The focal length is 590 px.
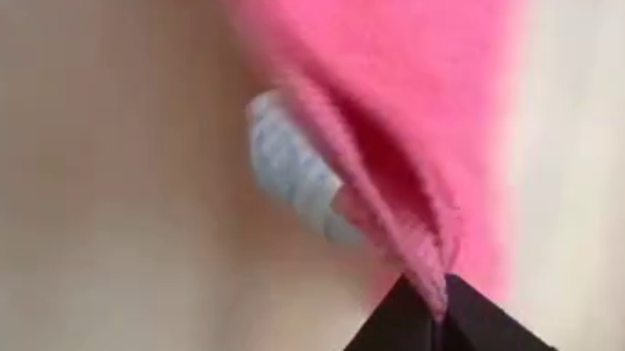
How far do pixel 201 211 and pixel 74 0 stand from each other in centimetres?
6.0

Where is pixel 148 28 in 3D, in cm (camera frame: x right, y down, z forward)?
(-3.9, -3.6, 15.2)

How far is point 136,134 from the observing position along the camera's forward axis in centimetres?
15.4

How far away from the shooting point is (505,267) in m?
0.24

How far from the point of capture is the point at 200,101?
16.2 cm

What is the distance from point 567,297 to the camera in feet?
0.87

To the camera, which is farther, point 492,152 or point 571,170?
point 571,170

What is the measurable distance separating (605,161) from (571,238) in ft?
0.13

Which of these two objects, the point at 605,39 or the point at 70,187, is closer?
the point at 70,187

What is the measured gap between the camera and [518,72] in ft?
0.74

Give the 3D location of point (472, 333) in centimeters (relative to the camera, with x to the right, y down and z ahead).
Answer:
(2.2, 2.1, 7.8)

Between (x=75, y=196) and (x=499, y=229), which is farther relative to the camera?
(x=499, y=229)

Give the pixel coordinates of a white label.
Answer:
(291, 161)

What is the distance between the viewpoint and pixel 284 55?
6.65 inches

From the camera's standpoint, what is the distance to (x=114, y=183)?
0.15 m

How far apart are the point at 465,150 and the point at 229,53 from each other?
0.10m

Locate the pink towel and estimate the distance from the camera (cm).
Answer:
(430, 269), 9.5 cm

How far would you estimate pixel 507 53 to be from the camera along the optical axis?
0.721 feet

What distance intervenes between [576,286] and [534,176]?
0.224ft
